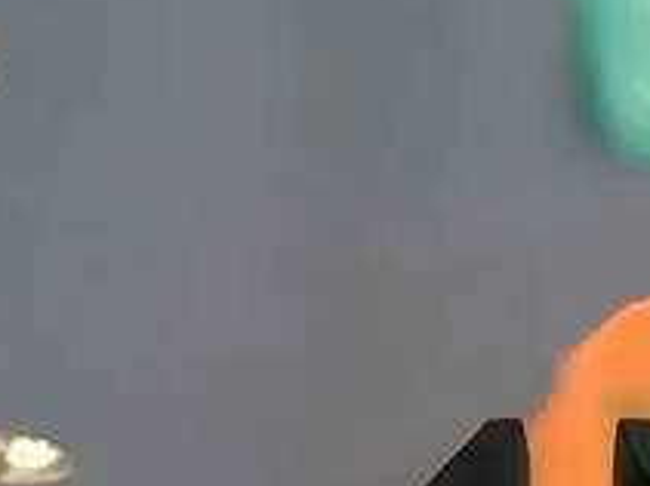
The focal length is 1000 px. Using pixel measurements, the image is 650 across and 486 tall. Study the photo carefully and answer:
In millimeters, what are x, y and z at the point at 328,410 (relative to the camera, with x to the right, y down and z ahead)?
(2, 43, 260)

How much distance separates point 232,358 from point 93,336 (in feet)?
0.11

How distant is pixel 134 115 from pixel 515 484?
0.21 m

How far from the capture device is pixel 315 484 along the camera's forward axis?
254 millimetres

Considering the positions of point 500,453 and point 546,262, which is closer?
point 500,453

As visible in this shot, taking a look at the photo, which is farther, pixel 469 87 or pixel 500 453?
pixel 469 87

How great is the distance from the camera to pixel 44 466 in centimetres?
24.9

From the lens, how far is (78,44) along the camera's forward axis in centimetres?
28.4

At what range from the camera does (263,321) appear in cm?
26.6

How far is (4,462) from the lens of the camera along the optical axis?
0.814 ft

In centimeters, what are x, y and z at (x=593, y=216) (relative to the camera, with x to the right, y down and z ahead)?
(7.8, -0.8, 28.6)

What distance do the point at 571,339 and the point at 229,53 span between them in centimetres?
12.4

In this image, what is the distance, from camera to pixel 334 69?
0.29m

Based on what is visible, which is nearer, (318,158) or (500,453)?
(500,453)

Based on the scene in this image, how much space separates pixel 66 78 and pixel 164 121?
2.7 centimetres

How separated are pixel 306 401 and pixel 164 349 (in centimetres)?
3.8

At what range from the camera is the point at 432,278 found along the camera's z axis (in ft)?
0.90

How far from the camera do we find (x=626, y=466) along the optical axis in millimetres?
95

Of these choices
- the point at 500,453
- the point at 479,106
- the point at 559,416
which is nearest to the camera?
the point at 500,453

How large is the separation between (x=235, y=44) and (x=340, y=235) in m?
0.06

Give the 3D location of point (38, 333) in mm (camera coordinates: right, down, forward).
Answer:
(-68, 23, 258)

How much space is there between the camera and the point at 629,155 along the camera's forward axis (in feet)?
0.95

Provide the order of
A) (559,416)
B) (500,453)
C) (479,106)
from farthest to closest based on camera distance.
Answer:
(479,106) → (559,416) → (500,453)
